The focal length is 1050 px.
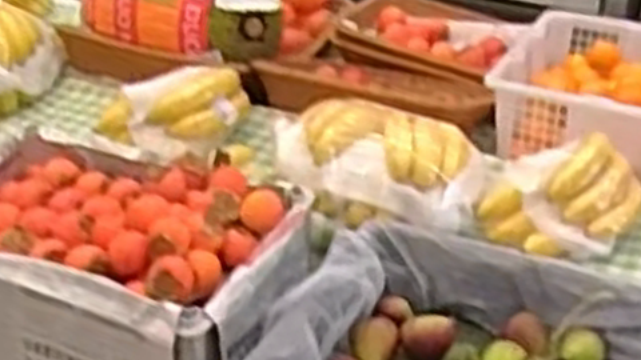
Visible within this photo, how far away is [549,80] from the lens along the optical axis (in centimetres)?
158.7

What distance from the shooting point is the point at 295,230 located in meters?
1.197

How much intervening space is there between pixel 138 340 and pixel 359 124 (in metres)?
0.448

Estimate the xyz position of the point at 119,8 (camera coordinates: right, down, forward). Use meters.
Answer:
(-0.310, -0.265, 1.611)

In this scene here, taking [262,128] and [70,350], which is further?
[262,128]

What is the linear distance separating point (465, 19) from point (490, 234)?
722 mm

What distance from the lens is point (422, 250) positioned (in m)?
1.280

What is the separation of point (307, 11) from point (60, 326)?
952 mm

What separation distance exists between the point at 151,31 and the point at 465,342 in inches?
27.09

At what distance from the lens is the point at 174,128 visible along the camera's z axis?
4.656 feet

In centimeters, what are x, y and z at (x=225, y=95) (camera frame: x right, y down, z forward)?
(-13.2, -11.7, 145.0)

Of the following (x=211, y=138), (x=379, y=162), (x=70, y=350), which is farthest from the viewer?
(x=211, y=138)

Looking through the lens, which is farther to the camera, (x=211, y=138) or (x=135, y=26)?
(x=135, y=26)

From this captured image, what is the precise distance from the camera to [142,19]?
159.0cm

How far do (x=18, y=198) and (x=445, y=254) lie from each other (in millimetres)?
528

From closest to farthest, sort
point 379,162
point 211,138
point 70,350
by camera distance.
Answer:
point 70,350 → point 379,162 → point 211,138

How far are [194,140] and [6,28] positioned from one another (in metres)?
0.387

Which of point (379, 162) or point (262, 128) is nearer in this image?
point (379, 162)

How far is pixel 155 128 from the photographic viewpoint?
1.411m

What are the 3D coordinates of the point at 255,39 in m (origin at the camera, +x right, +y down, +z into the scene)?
(-0.100, -0.218, 1.618)

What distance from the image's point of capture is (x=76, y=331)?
1079 mm

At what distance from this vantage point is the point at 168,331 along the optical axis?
103.9 centimetres

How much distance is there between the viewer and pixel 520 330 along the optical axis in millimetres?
1154
